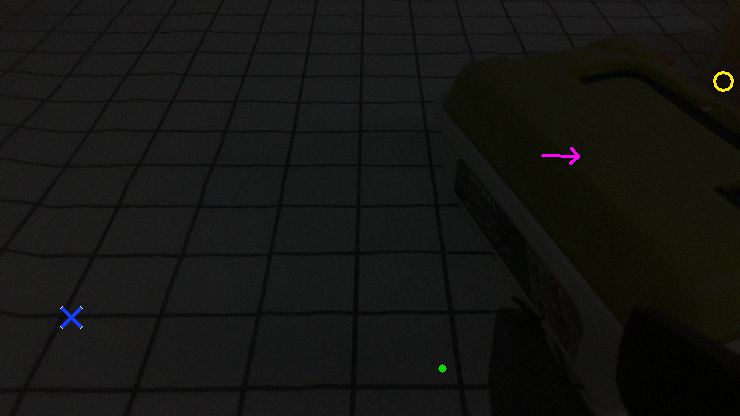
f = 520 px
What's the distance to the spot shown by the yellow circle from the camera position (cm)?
36.7 cm.
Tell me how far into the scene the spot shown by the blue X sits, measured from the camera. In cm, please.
28.2 cm.
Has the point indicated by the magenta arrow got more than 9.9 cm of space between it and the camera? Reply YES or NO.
YES.
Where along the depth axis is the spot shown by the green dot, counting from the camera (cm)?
25.8 cm.
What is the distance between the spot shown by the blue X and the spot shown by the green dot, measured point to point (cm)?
19.9 cm.
